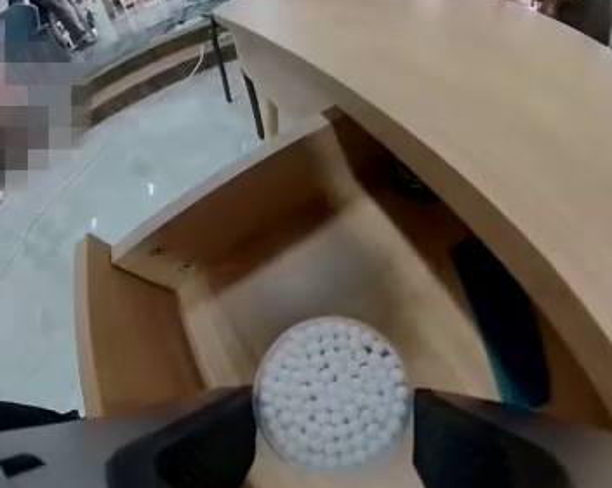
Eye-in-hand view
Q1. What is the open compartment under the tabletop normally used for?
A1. It is normally used for storing small things out of sight.

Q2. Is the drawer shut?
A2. No, it's open.

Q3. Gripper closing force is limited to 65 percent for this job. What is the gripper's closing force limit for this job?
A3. The closing force is limited to 65 percent.

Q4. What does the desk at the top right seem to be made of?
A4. Light-coloured wood or wood laminate.

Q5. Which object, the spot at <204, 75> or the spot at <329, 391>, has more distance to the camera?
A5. The spot at <204, 75>.

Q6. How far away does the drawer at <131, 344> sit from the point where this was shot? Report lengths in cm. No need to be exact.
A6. About 14 centimeters.

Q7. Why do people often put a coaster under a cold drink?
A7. It keeps moisture from the glass from marking the table.

